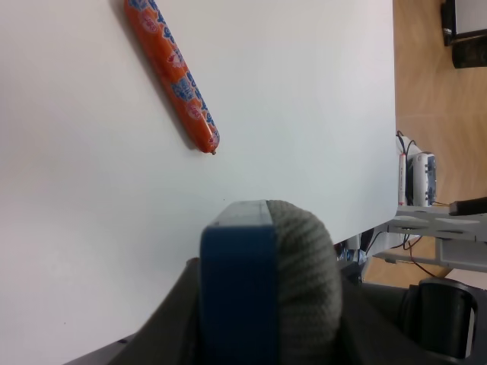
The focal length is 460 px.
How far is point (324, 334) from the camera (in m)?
0.08
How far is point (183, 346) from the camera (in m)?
0.08
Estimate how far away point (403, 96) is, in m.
3.09
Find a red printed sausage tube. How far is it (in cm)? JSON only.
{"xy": [174, 77], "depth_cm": 44.9}
